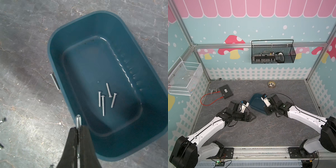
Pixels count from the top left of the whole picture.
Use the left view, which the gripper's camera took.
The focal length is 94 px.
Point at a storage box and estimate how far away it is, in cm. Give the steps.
Position in the image: (155, 93)
Edges: (68, 107), (148, 60)
Apparent size = sqrt((148 - 68)**2 + (107 - 60)**2) = 93 px
True size ~ 16.7 cm
Depth = focal length * true size / apparent size = 94 * 16.7 / 93 = 16.9 cm
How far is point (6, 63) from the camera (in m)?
0.254
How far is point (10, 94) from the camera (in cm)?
23.7
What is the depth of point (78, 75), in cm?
23.8
